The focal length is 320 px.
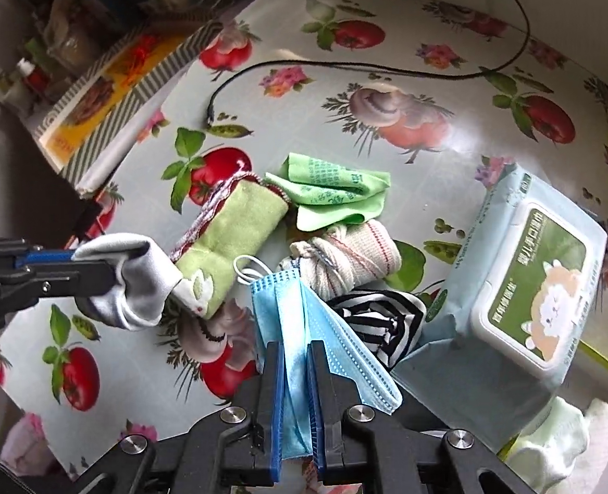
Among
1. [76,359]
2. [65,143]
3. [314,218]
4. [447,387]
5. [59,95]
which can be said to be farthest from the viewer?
[59,95]

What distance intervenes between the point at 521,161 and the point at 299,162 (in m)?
0.205

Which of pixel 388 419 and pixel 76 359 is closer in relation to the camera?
pixel 388 419

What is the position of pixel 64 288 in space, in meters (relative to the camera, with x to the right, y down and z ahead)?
(-0.119, 0.019, 0.126)

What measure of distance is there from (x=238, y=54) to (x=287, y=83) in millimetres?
85

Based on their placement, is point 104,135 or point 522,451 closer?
point 522,451

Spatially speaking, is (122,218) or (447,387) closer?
(447,387)

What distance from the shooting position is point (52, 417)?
0.239 metres

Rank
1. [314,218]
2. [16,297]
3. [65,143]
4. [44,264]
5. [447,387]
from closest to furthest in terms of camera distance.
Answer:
[16,297]
[44,264]
[447,387]
[314,218]
[65,143]

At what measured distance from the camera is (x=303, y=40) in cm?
34.4

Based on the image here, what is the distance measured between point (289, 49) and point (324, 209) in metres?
0.239

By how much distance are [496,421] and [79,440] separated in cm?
37.1

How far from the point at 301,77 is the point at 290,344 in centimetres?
30.2

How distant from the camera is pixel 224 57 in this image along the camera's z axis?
1.102 feet

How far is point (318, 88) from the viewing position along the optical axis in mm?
310

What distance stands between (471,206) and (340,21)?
0.301 metres

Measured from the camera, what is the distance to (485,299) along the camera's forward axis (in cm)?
14.6

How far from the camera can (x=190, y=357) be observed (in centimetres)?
23.7

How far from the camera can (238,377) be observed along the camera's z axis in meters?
0.223

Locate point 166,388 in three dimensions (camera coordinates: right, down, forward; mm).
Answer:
(-115, 117, 231)

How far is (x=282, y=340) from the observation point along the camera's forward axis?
12.7cm

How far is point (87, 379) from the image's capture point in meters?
0.249

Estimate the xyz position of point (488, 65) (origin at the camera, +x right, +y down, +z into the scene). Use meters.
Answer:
(0.217, -0.216, 0.286)
